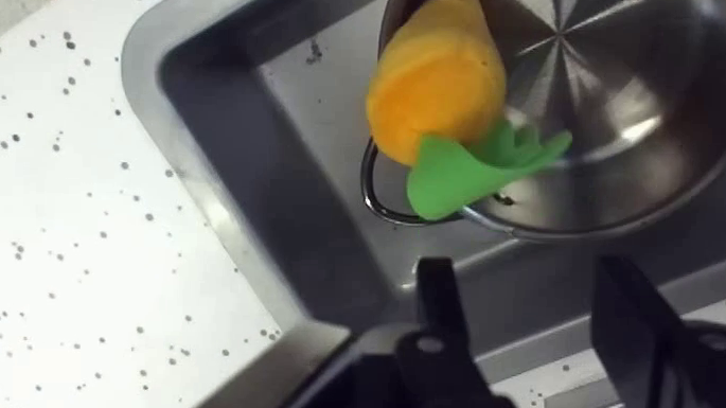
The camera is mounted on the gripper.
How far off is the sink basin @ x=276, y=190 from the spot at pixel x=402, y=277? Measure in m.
~0.07m
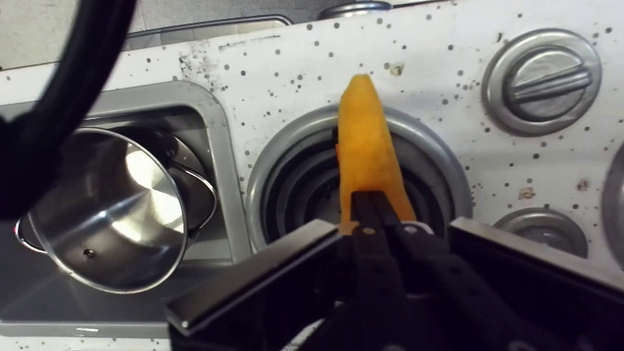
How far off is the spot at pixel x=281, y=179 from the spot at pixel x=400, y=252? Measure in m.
~0.11m
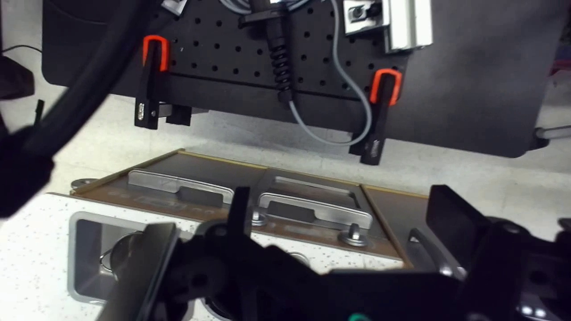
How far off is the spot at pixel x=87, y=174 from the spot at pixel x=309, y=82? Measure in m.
~1.05m
